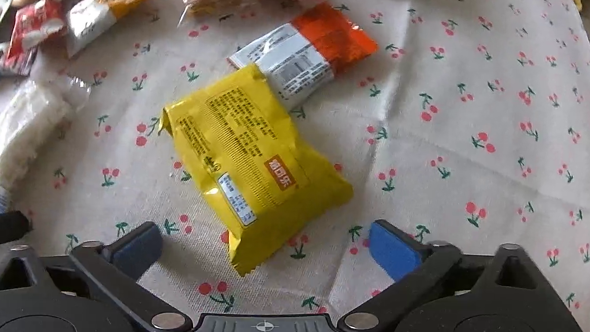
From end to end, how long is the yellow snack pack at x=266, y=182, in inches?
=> Looks like 3.3 in.
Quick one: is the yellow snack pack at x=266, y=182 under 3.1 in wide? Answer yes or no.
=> Yes
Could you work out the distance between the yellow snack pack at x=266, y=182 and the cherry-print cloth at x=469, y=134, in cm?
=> Roughly 12.5 cm.
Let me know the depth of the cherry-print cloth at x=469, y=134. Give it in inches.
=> Depth: 6.6 in.
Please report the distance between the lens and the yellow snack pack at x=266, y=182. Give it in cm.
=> I'd estimate 14.0 cm.
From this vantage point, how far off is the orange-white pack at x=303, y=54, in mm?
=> Estimated at 178 mm.
